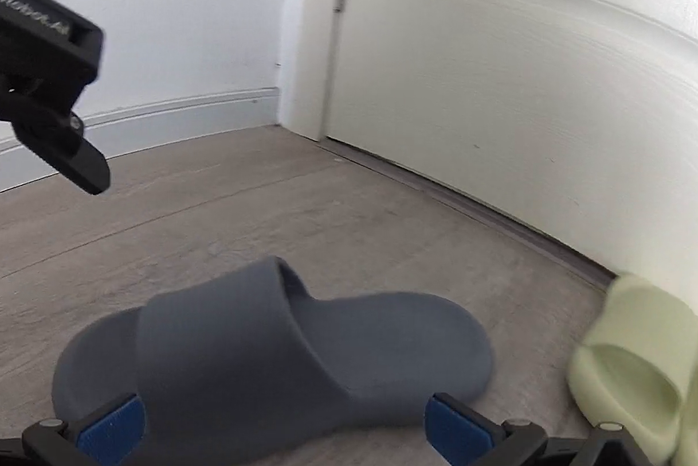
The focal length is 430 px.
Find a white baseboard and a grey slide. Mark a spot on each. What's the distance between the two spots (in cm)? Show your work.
White baseboard: at (0, 167), depth: about 42.6 cm
Grey slide: at (239, 366), depth: about 18.5 cm
Gap in the image plane: about 38.1 cm
Depth gap = 42.6 - 18.5 = 24.1 cm
Distance = sqrt(gap in the image plane^2 + depth gap^2) = sqrt(38.1^2 + 24.1^2) = 45.1 cm
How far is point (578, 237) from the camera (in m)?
0.42
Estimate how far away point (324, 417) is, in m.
0.21
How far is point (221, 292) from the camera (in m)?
0.20
